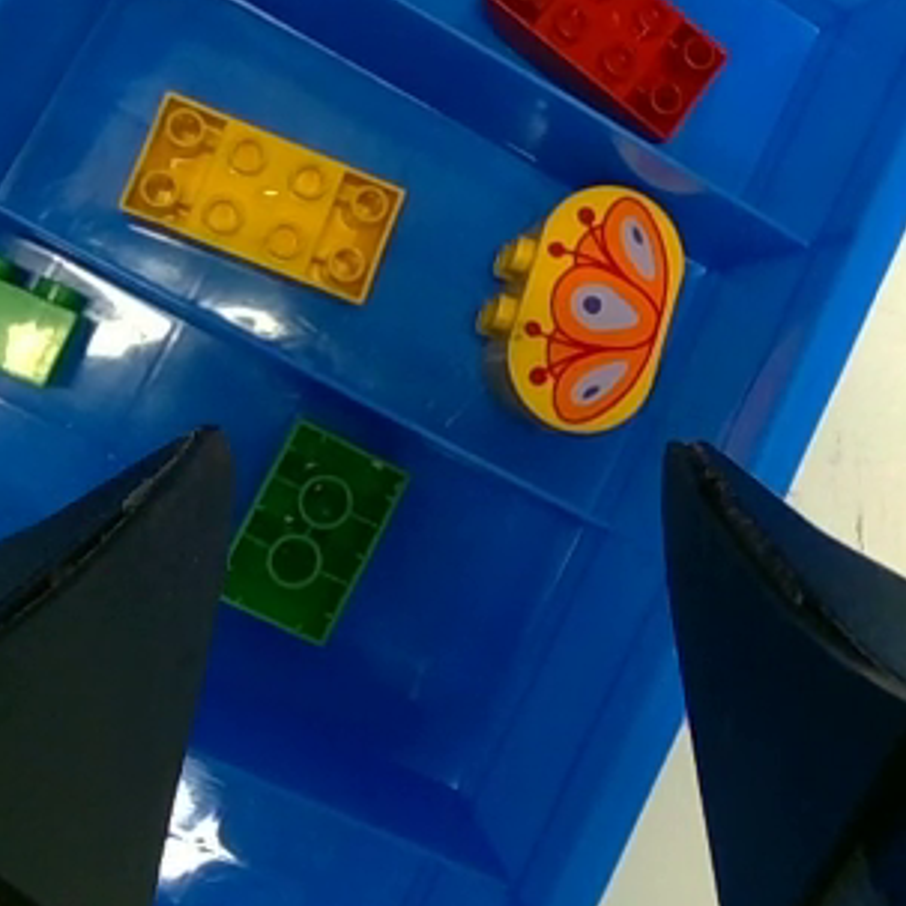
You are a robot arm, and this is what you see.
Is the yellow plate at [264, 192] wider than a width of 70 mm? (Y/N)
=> N
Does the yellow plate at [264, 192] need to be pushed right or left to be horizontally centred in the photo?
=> right
